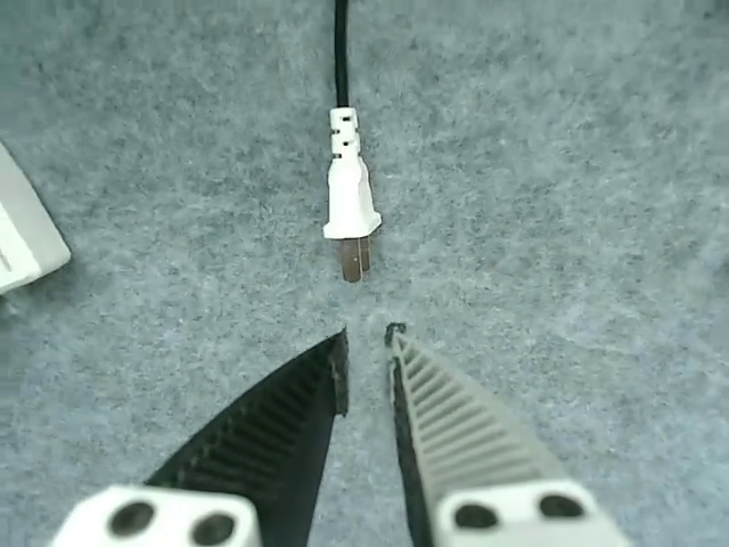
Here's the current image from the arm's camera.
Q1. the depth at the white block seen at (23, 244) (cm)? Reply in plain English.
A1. The white block seen at (23, 244) has a depth from the camera of 16.4 centimetres.

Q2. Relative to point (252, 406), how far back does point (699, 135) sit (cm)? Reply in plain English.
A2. From the viewpoint, point (699, 135) is farther than point (252, 406) by approximately 5.4 centimetres.

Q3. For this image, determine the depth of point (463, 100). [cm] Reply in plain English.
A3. The distance between the lens and point (463, 100) is 15.8 centimetres.

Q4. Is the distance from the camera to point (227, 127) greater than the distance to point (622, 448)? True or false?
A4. False.

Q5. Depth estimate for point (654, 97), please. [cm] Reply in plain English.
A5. The camera depth at point (654, 97) is 15.4 centimetres.

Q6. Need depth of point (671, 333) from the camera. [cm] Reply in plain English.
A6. Measured from the camera, point (671, 333) is 18.5 centimetres away.

